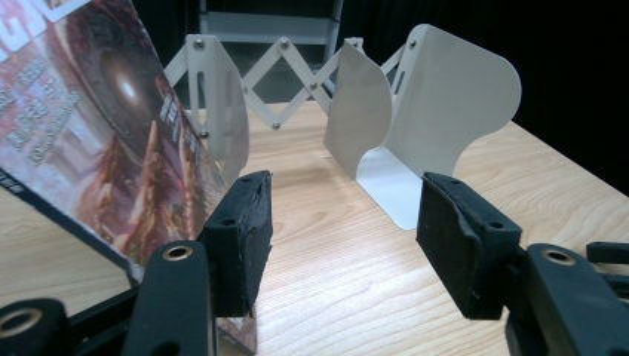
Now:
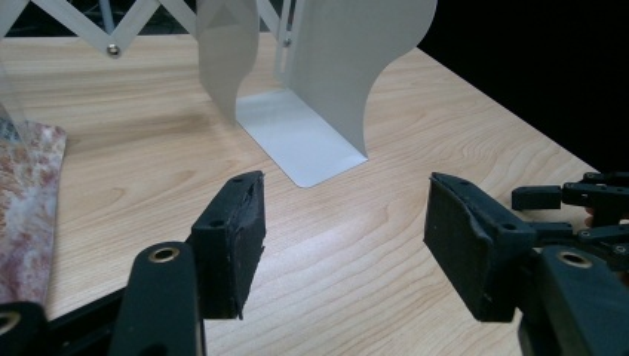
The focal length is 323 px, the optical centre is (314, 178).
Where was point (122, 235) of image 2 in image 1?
[286, 256]
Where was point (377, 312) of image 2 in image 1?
[470, 332]
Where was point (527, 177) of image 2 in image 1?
[602, 233]
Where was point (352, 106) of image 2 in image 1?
[443, 166]
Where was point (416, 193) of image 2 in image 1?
hidden
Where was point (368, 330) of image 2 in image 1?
[464, 344]
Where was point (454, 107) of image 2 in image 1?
[528, 164]
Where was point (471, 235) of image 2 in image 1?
on the gripper
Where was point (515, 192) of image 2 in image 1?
[589, 246]
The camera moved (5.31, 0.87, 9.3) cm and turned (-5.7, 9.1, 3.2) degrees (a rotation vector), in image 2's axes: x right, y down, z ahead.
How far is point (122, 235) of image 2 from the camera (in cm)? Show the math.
In image 1: (286, 256)
Lens distortion: small
With the camera's turn undone = (286, 256) rotated by (5.7, -9.1, -3.2) degrees = (238, 227)
Parallax in x = 238 − 122 = 116 px
Pixels from centre = 238 − 314 = -76 px
Depth = (focal length × move right − pixels from centre × move ahead) / parallax = (323 × 5.31 − (-76) × 9.3) / 116 = (1715.13 − (-706.8)) / 116 = 2421.93 / 116 = 20.9 cm
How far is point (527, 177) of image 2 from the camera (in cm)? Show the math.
In image 1: (602, 233)
Lens distortion: small
With the camera's turn undone = (602, 233) rotated by (5.7, -9.1, -3.2) degrees = (520, 183)
Parallax in x = 520 − 527 = -7 px, too small to triangulate
Depth ≈ 36.6 cm
